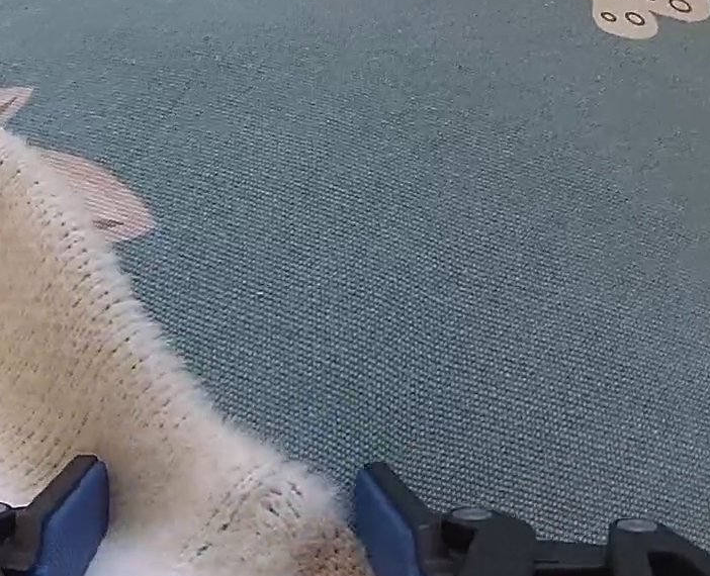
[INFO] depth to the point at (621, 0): 0.264 meters
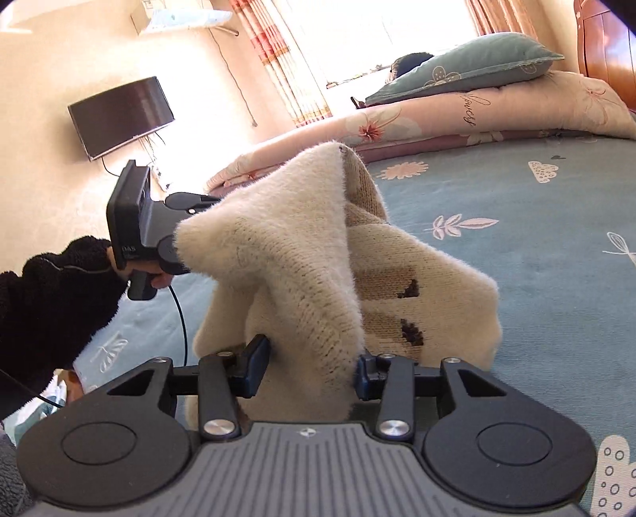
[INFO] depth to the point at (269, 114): 2.622 meters
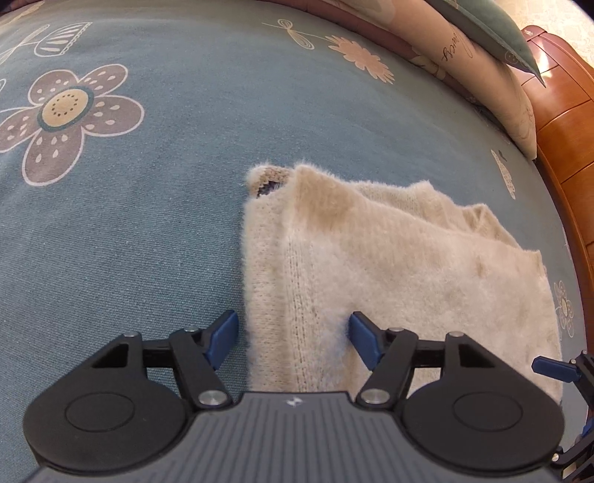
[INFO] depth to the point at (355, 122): 0.290 meters
